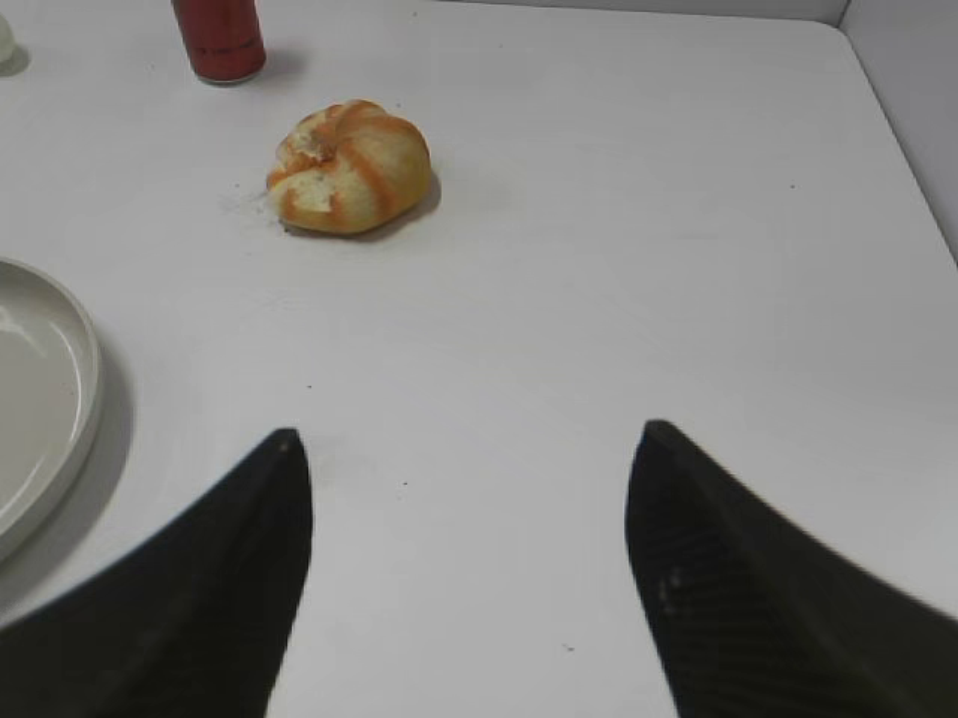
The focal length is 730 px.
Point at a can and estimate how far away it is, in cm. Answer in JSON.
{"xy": [217, 39], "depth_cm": 52.2}
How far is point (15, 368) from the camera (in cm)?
38.8
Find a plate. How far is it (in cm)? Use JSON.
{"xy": [60, 389], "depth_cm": 37.8}
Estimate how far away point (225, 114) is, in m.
0.530
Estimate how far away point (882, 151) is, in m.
0.478
